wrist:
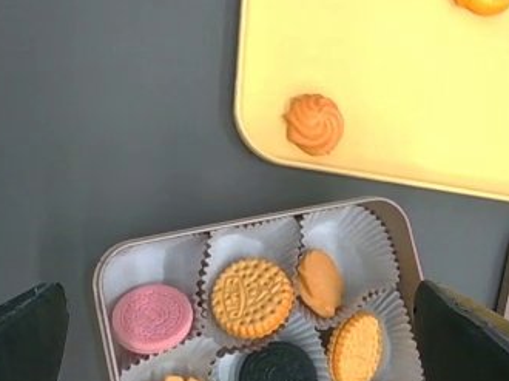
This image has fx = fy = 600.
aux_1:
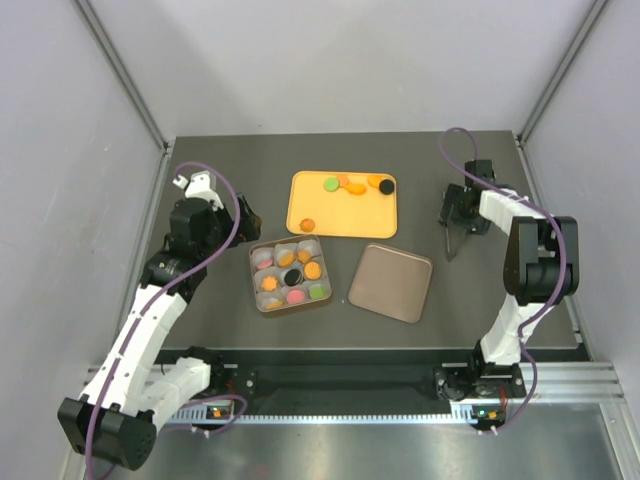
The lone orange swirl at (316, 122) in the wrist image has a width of 3.9 centimeters.
